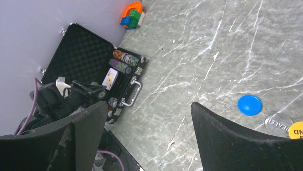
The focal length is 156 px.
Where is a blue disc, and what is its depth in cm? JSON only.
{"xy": [249, 105], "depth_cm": 36.8}
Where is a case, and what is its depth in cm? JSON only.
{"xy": [82, 61], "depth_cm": 69.2}
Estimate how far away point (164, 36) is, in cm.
61.7
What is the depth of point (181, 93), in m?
0.494
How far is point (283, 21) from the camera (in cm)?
38.1
